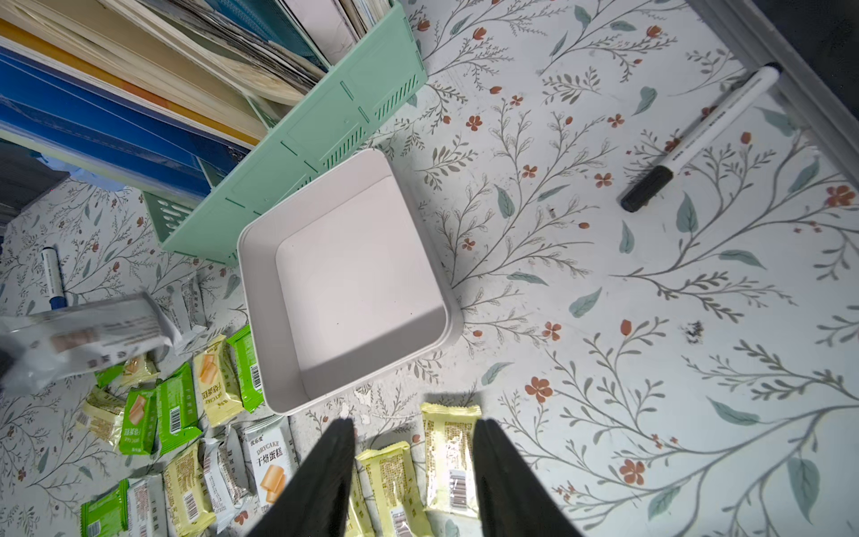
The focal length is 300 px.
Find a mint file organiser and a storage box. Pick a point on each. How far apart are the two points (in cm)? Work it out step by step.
Mint file organiser: at (380, 73), depth ≈ 31.4 cm
Storage box: at (350, 299), depth ≈ 32.5 cm
Offset in the image plane ≈ 22.3 cm
Depth offset = 32.5 - 31.4 = 1.1 cm
Straight-line distance = √(offset in the image plane² + depth offset²) = √(22.3² + 1.1²) = 22.3 cm
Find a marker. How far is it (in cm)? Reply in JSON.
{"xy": [765, 77], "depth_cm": 23.3}
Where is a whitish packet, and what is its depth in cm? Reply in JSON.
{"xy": [225, 474], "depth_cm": 30.5}
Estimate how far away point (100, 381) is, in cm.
42.8
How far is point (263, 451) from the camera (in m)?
0.31
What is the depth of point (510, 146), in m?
0.31
